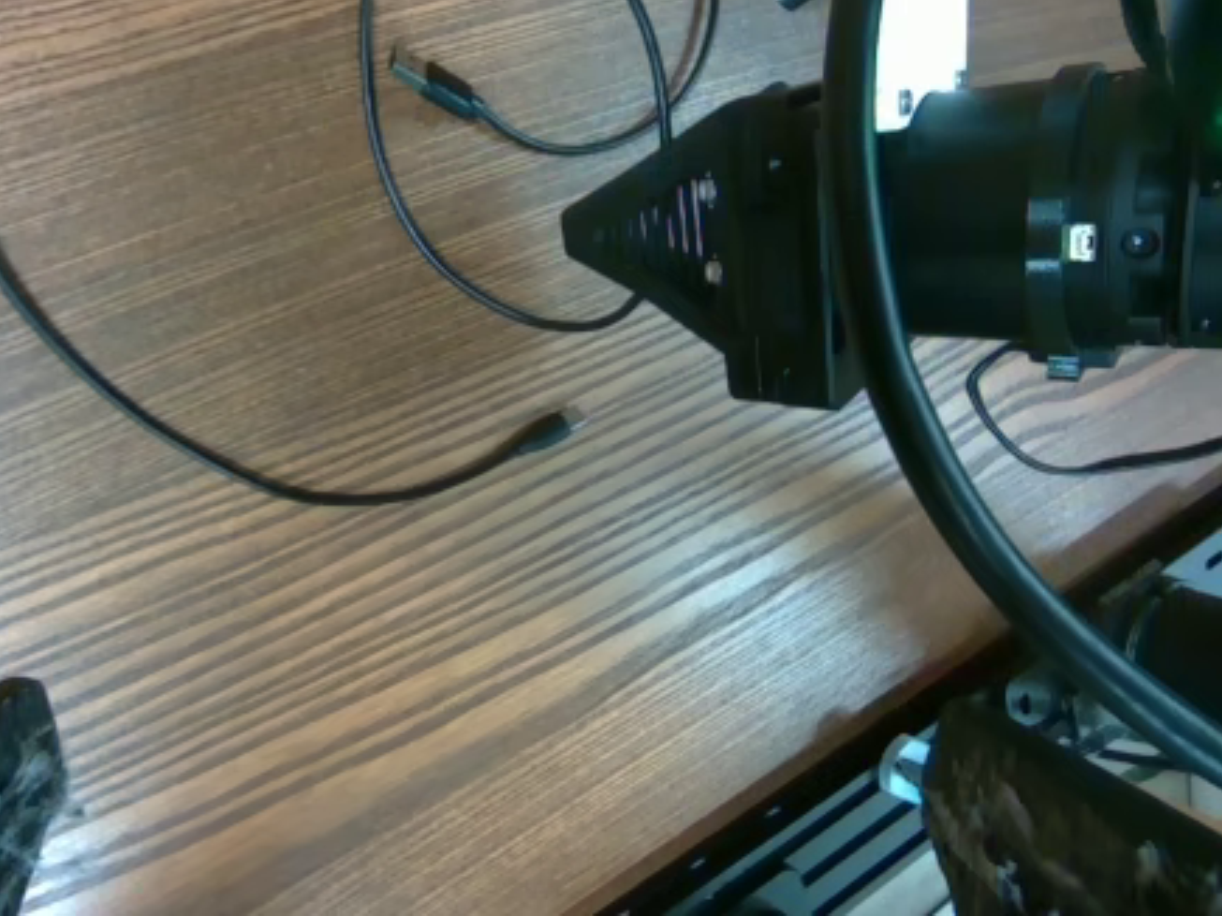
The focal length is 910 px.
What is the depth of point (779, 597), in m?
0.388
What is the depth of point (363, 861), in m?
0.326
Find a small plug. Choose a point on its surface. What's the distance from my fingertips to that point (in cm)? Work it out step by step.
Where the fingertips would meet: at (495, 735), depth ~ 9.5 cm
Small plug: at (431, 77), depth ~ 30.2 cm
Ahead = object depth - fingertip depth = 30.2 - 9.5 = 20.7 cm
Right of the fingertips ~ -2.4 cm
Down from the fingertips ~ -14.5 cm
Distance = sqrt(ahead**2 + right**2 + down**2) = sqrt(20.7**2 + (-2.4)**2 + (-14.5)**2) = 25.4 cm
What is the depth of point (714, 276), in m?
0.222
